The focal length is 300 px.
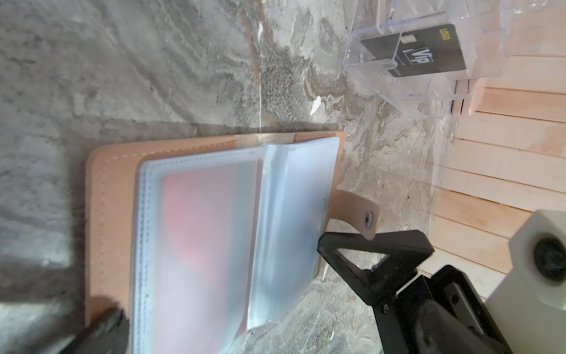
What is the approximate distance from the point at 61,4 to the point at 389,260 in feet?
0.672

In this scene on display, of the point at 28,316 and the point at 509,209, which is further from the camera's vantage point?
the point at 509,209

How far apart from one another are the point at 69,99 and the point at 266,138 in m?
0.083

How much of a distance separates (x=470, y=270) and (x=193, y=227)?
2.597 feet

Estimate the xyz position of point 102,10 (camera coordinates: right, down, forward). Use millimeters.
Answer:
(-50, -43, 76)

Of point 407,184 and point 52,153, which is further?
point 407,184

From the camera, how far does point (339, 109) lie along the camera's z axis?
20.1 cm

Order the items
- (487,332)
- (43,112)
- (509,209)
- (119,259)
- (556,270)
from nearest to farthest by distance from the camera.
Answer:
1. (43,112)
2. (119,259)
3. (556,270)
4. (487,332)
5. (509,209)

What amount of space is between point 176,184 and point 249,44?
0.062m

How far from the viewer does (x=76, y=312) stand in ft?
0.310

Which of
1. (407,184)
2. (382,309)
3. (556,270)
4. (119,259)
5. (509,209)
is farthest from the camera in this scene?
(509,209)

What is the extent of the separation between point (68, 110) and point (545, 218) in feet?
0.574

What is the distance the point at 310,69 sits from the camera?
0.162 meters

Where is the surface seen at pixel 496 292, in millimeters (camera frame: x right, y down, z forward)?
(112, 56, 167)

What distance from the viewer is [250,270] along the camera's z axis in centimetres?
15.0

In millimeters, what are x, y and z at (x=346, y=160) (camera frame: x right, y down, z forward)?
(48, -12, 228)

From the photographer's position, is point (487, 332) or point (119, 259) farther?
point (487, 332)

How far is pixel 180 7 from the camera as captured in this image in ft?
0.307

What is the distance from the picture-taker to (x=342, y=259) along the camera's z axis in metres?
0.203

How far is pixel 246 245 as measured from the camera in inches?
5.62

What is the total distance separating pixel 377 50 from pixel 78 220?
0.197 metres

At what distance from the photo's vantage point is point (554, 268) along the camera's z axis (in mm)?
125

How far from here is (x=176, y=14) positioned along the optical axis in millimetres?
93
